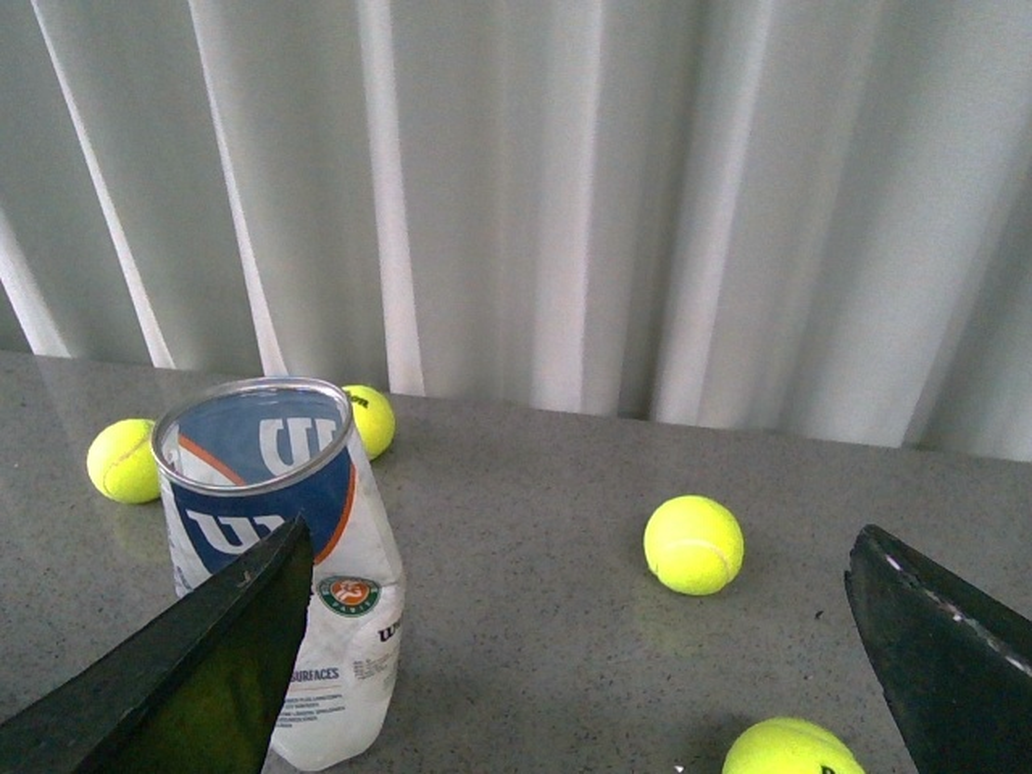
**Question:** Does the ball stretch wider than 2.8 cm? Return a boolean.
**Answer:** True

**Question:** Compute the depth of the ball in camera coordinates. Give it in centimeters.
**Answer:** Looks like 42.4 cm.

